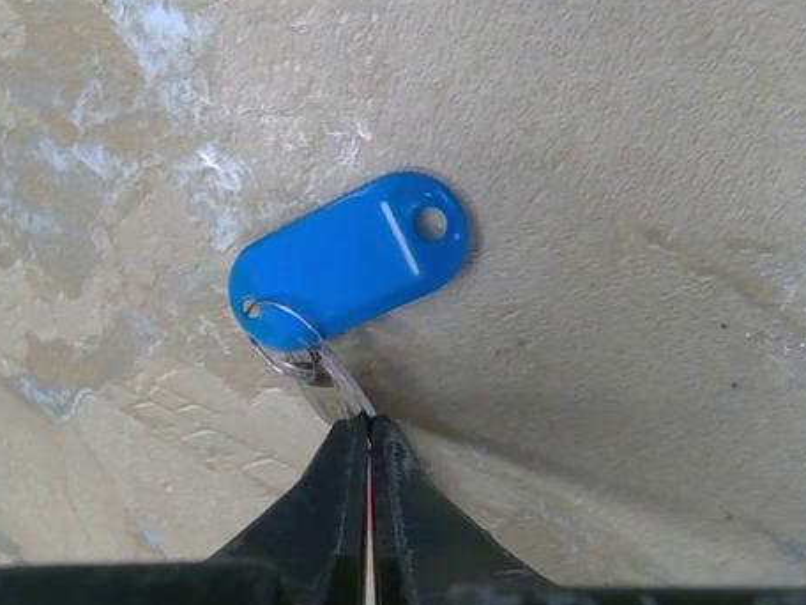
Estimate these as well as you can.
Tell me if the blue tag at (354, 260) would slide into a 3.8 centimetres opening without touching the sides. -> Yes.
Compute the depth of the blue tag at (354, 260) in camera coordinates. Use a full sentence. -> The depth of the blue tag at (354, 260) is 136 millimetres.
